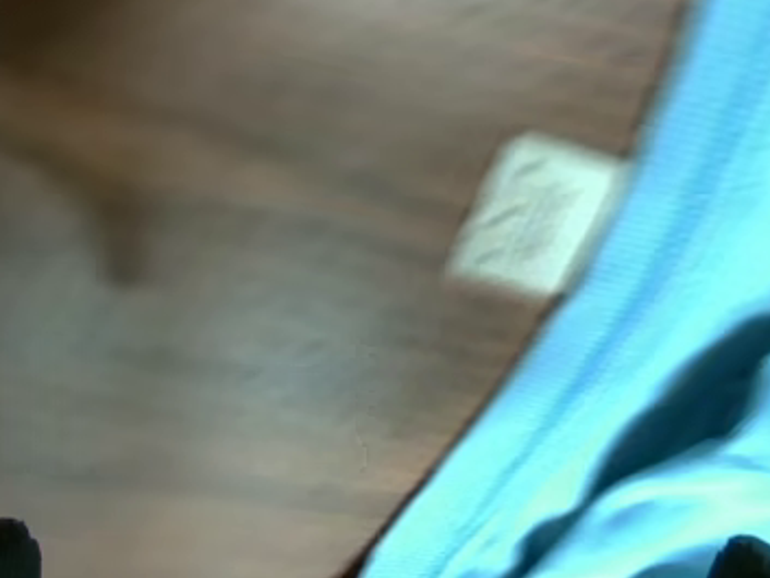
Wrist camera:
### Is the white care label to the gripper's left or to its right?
Right

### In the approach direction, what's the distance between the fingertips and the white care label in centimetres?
4.7cm

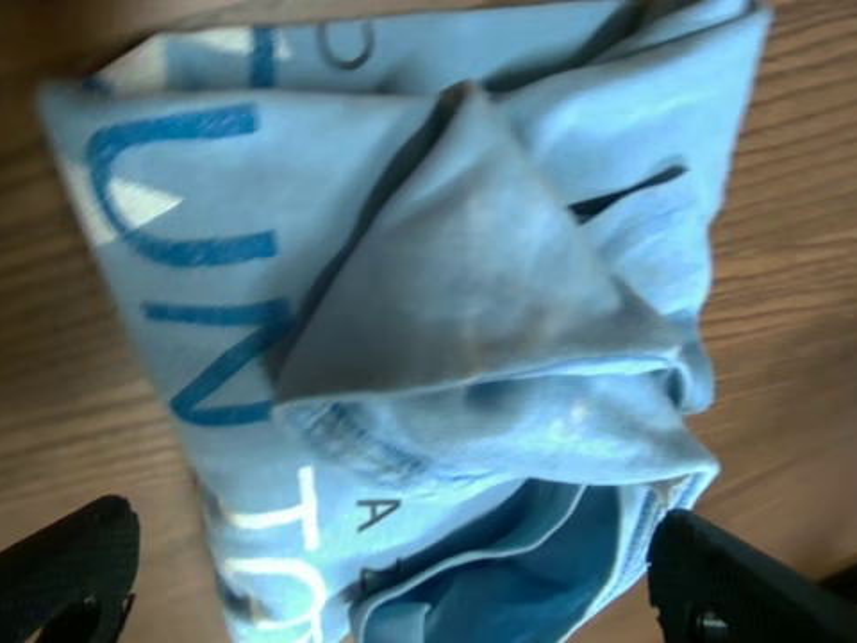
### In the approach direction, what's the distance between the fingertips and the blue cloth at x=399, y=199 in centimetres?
5.0cm

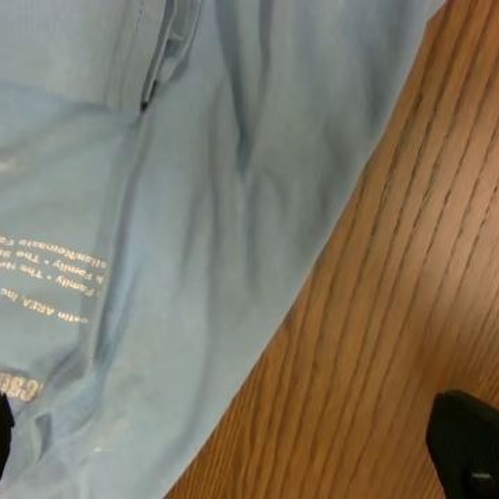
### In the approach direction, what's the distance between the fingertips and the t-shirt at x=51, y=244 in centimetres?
14.3cm

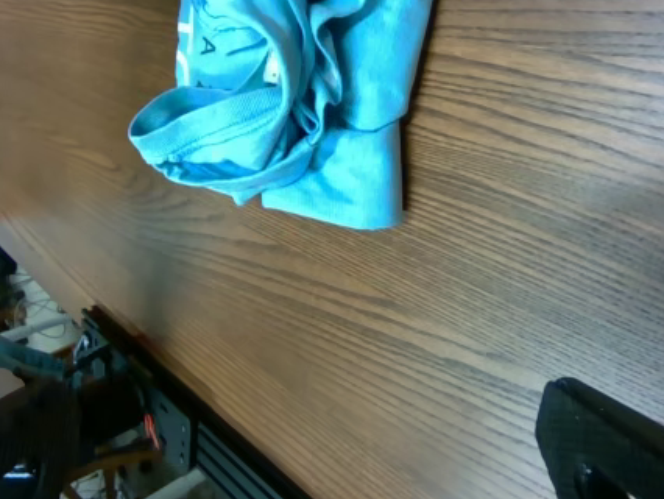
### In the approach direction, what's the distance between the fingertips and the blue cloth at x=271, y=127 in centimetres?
19.3cm

